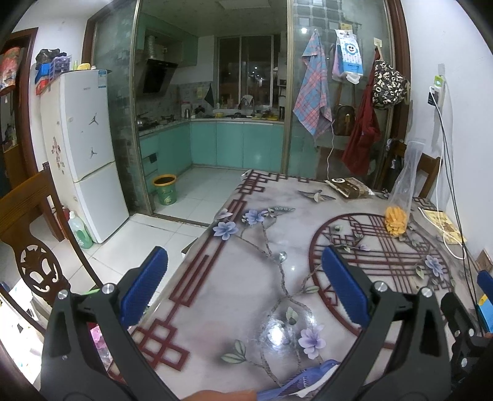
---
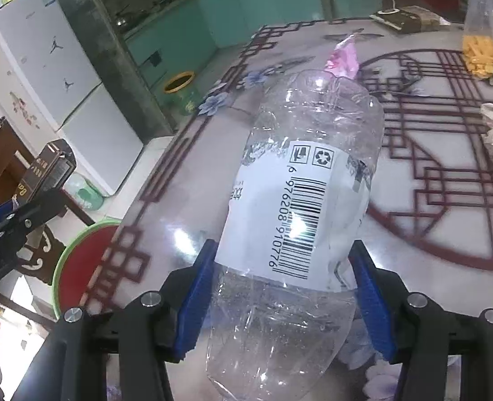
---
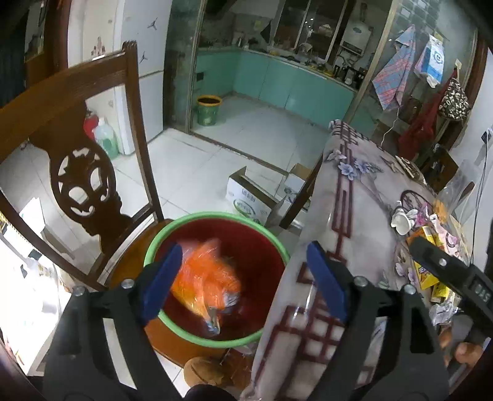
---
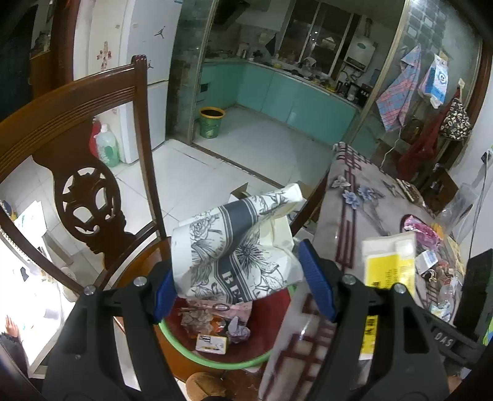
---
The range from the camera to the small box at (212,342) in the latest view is 27.0 centimeters.
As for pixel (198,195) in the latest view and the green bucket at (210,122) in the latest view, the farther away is the green bucket at (210,122) in the latest view.
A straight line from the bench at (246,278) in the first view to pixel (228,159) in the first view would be 256.9 centimeters long.
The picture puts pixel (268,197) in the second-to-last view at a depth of 108.2 centimeters.
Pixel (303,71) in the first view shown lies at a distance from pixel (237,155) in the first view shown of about 188.5 centimeters.
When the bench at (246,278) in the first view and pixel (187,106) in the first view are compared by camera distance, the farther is pixel (187,106) in the first view.
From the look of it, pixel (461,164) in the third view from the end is 22.9 centimeters from the camera.
